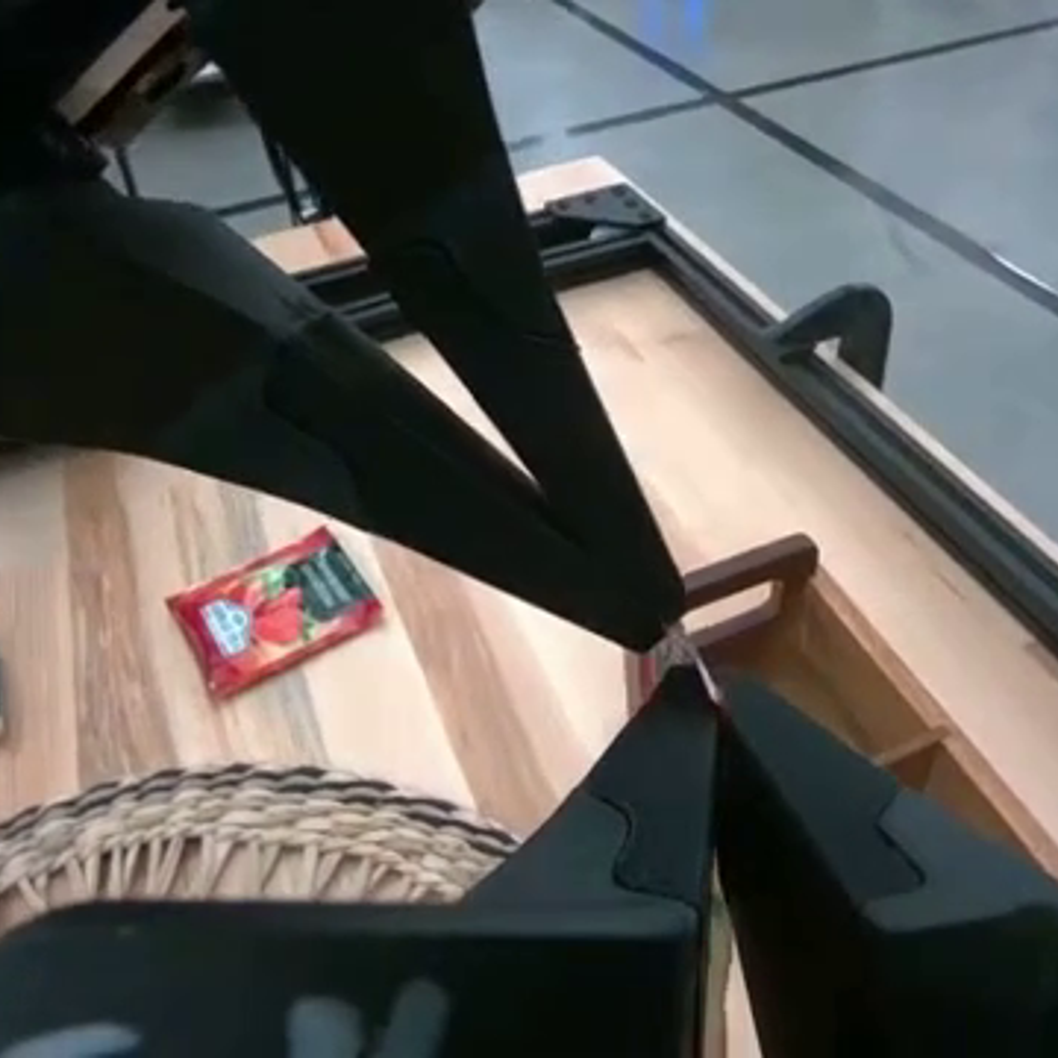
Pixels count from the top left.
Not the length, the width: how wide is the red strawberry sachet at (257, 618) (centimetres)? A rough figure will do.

7

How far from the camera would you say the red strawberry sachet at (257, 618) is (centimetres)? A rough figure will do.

40

